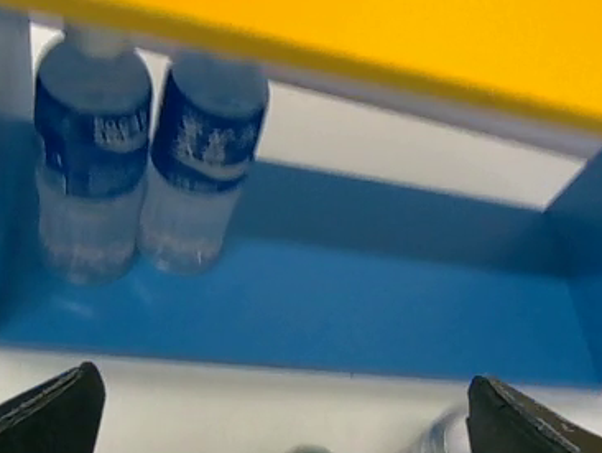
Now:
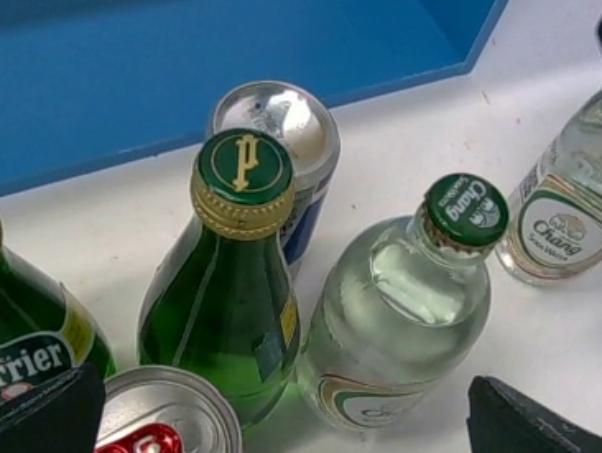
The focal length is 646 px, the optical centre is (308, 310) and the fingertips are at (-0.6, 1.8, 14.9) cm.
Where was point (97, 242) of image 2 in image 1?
[291, 430]
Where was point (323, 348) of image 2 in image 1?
out of view
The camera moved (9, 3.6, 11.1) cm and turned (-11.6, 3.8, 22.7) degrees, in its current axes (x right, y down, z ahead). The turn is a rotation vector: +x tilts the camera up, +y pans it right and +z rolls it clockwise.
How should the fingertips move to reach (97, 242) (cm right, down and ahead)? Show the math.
In image 1: (291, 430)
Lens distortion: small
Without the rotation = (291, 430) rotated by (11.6, -3.8, -22.7) degrees = (271, 307)
Parallax in x = 271 − 97 = 174 px
Pixels from centre = 271 − 308 = -37 px
Depth = (focal length × move right − pixels from centre × move ahead) / parallax = (646 × 9 − (-37) × 11.1) / 174 = (5814 − (-410.7)) / 174 = 6224.7 / 174 = 35.8 cm
Right of the camera = (x − centre x) × depth / focal length = (97 − 308) × 35.8 / 646 = -11.7 cm
Down from the camera = (y − centre y) × depth / focal length = (242 − 310) × 35.8 / 646 = -3.8 cm
Offset = (right, down, depth) − fingertips = (-11.7, -3.8, 35.8) − (-0.6, 1.8, 14.9) = (-11.1, -5.6, 20.9) cm
If I closed now, would that point be between the fingertips? no
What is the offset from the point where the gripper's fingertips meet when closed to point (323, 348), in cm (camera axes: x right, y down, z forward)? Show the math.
In image 1: out of view, so can't triangulate
Estimated depth ≈ 27.1 cm
Right of the camera = (x − centre x) × depth / focal length = (323 − 308) × 27.1 / 646 = 0.6 cm
Down from the camera = (y − centre y) × depth / focal length = (348 − 310) × 27.1 / 646 = 1.6 cm
Offset = (right, down, depth) − fingertips = (0.6, 1.6, 27.1) − (-0.6, 1.8, 14.9) = (1.2, -0.2, 12.2) cm
If I closed now, would that point be between the fingertips? no
